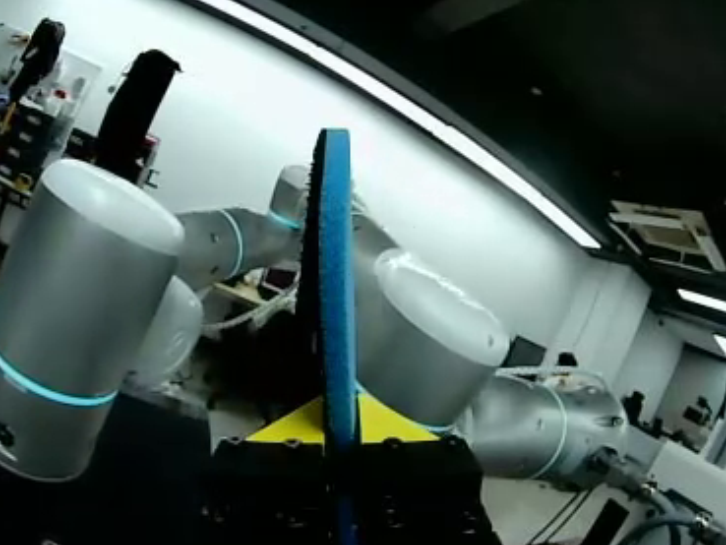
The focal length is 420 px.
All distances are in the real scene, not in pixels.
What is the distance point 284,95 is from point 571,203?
2919 millimetres

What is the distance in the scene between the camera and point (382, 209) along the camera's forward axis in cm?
348.3

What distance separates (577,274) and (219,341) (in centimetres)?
402.8

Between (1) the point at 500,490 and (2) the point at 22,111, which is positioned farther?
(1) the point at 500,490

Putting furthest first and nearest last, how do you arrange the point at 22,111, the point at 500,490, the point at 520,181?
the point at 520,181
the point at 500,490
the point at 22,111

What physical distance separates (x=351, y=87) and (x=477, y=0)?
142.2cm

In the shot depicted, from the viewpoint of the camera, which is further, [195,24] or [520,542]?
[195,24]

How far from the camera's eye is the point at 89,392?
18.5 centimetres

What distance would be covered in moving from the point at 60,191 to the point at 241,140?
10.009 ft

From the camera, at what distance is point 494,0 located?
1950 mm

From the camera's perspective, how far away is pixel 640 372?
4.922 meters

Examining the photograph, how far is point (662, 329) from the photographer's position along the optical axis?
4909 mm

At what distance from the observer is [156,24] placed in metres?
2.512

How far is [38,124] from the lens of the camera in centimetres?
197.3

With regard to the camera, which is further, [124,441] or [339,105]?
[339,105]

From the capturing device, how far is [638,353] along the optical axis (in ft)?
15.974

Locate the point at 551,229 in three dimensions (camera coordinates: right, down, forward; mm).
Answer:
(2106, -449, 4280)

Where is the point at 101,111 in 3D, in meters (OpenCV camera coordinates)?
(-1.950, -1.169, 2.481)

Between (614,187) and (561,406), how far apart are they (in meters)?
4.304

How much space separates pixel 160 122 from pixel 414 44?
6.802 feet

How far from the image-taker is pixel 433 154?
11.784ft

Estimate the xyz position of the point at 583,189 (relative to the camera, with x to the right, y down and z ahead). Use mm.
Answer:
(2282, -808, 3803)

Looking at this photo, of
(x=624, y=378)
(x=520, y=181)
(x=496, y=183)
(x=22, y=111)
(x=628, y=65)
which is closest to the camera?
(x=22, y=111)
